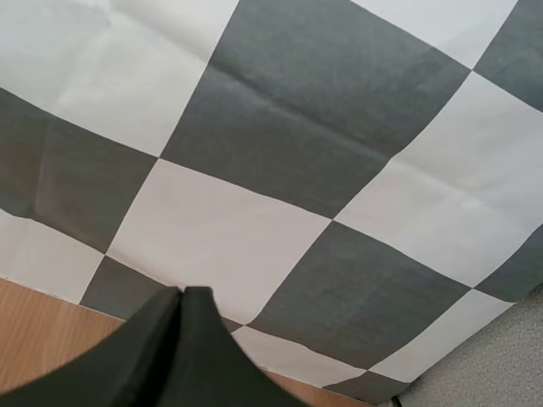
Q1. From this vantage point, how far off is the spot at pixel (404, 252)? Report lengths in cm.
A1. 41 centimeters

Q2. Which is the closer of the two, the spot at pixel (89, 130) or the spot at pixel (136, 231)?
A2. The spot at pixel (89, 130)

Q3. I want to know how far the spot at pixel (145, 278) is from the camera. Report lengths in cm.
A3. 43 centimeters

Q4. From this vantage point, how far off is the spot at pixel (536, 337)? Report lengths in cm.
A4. 45 centimeters

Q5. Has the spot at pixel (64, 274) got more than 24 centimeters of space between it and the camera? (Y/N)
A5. Y

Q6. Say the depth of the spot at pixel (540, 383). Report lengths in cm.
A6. 44 centimeters

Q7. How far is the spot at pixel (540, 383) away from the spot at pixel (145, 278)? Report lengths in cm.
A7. 38 centimeters

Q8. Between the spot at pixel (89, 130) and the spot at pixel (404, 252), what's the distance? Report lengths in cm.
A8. 28 centimeters

